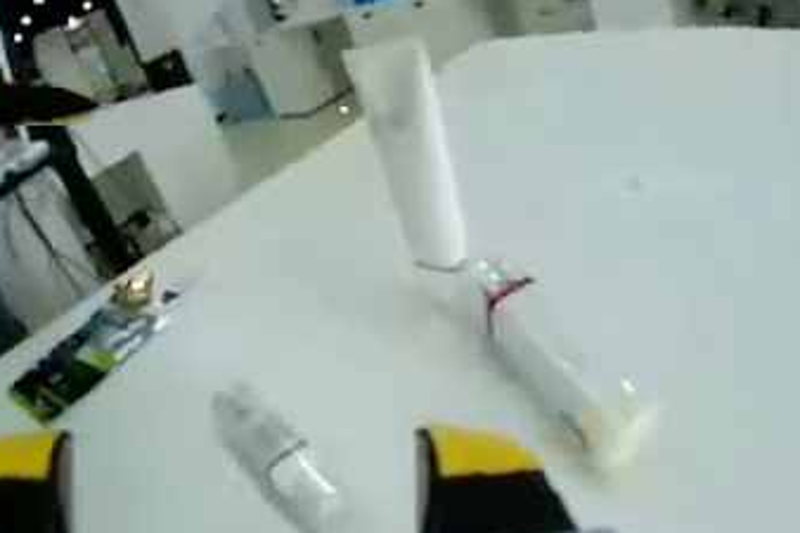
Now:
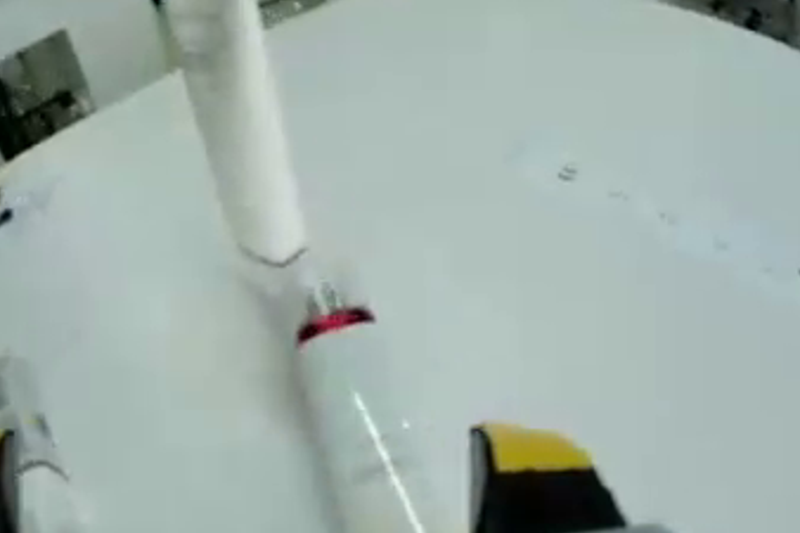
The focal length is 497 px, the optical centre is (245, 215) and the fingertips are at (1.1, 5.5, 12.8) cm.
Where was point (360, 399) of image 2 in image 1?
[539, 335]
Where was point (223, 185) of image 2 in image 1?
[409, 215]
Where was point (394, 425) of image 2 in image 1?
[567, 346]
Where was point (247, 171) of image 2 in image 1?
[430, 198]
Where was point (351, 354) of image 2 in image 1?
[526, 306]
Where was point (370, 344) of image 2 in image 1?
[536, 299]
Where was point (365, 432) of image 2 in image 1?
[548, 358]
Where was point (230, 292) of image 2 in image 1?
[410, 305]
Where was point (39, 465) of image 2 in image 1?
[300, 447]
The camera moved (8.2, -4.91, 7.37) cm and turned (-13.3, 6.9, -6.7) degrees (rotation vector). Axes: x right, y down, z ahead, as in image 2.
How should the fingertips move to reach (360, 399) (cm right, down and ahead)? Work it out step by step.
In image 1: (539, 335)
Lens distortion: too large to triangulate
Estimated depth ≈ 18.2 cm
Right of the camera ≈ 4.6 cm
Down from the camera ≈ 7.2 cm
From the fingertips = (right, down, depth) - fingertips = (4.6, 7.2, 18.2) - (1.1, 5.5, 12.8) = (3.5, 1.7, 5.4) cm
If I closed now, would that point be between the fingertips? no
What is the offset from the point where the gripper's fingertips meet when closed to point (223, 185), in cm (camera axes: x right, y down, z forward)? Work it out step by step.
In image 1: (409, 215)
Lens distortion: small
Corrected for the turn = (409, 215) rotated by (13.3, -6.9, 6.7) degrees = (353, 115)
Parallax in x = 353 - 223 = 130 px
Pixels from centre = 353 - 245 = 108 px
Depth = (focal length * move right - pixels from centre * move ahead) / parallax = (497 * 8.2 - 108 * 7.37) / 130 = (4075.4 - 795.96) / 130 = 3279.44 / 130 = 25.2 cm
Right of the camera = (x - centre x) * depth / focal length = (223 - 245) * 25.2 / 497 = -1.1 cm
Down from the camera = (y - centre y) * depth / focal length = (185 - 215) * 25.2 / 497 = -1.5 cm
From the fingertips = (right, down, depth) - fingertips = (-1.1, -1.5, 25.2) - (1.1, 5.5, 12.8) = (-2.2, -7.0, 12.4) cm
If I closed now, would that point be between the fingertips? no
